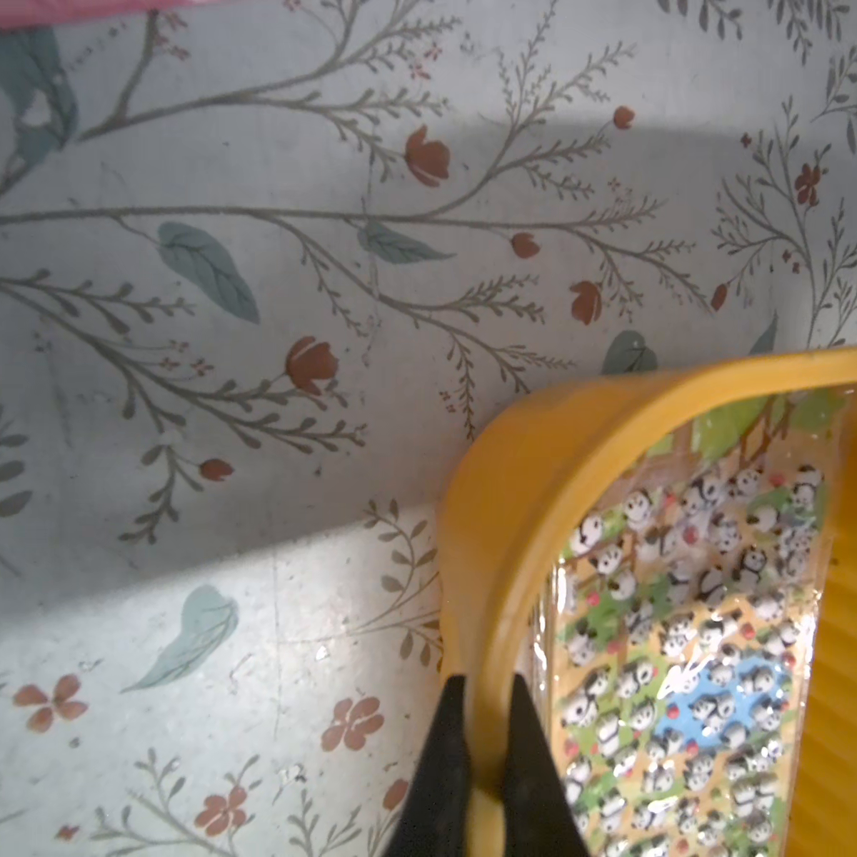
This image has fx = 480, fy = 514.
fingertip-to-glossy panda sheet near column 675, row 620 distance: 0.064 m.
